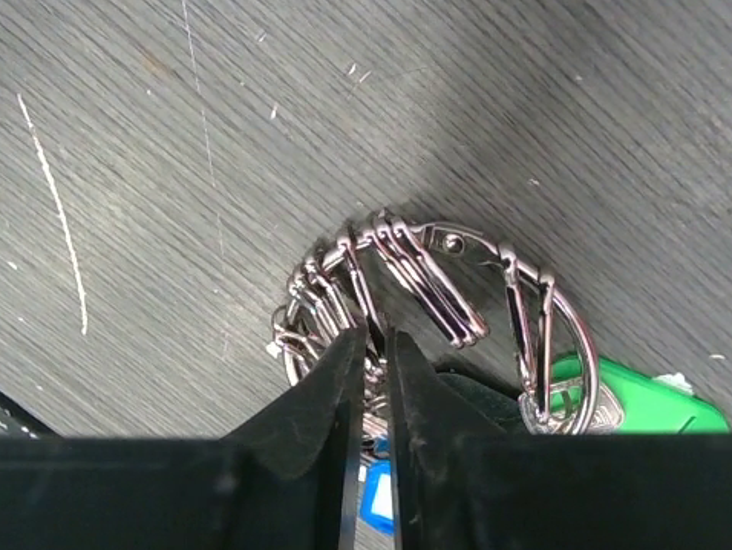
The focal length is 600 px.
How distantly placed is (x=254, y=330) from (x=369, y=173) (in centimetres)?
6.4

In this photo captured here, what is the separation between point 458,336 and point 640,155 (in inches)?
2.36

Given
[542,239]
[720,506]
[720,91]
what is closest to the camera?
[720,506]

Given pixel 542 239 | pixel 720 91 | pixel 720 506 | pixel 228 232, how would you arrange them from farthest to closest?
pixel 228 232
pixel 542 239
pixel 720 91
pixel 720 506

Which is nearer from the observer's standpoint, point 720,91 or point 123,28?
point 720,91

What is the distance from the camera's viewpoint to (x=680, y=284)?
5.21 inches

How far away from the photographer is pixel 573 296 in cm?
14.2

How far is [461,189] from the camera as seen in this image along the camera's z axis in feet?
0.446

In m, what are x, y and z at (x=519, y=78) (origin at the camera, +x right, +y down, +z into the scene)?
(0.031, -0.040, 0.120)

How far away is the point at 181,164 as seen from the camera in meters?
0.156

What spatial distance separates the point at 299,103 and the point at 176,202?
0.048 meters

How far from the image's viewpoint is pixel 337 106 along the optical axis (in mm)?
135

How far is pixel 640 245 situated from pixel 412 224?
0.169ft

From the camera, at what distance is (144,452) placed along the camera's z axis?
3.5 cm

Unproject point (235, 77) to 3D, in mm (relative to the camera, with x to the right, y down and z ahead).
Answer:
(-30, -45, 139)

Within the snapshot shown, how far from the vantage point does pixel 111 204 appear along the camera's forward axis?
0.557 ft

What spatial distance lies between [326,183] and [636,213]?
71 mm

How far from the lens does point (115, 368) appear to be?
20.7 cm

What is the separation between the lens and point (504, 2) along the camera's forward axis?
11.4 centimetres

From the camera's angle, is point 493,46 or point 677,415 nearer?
point 493,46

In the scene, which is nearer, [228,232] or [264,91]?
[264,91]

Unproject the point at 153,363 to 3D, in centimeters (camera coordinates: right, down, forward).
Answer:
(-7.0, 2.9, 20.0)

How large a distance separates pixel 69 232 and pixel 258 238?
63 millimetres
